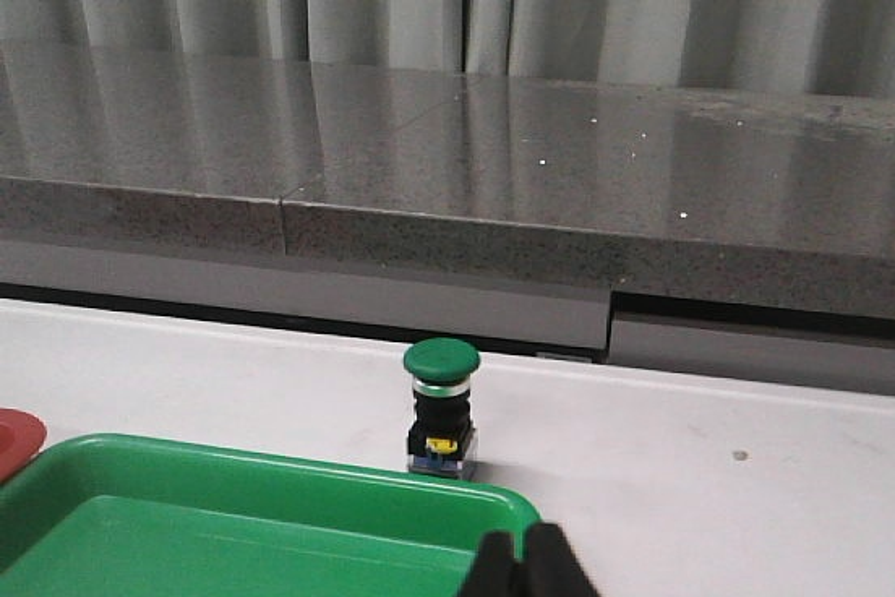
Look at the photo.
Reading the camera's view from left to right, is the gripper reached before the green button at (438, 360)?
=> no
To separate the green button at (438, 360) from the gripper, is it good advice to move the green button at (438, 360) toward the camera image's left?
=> yes
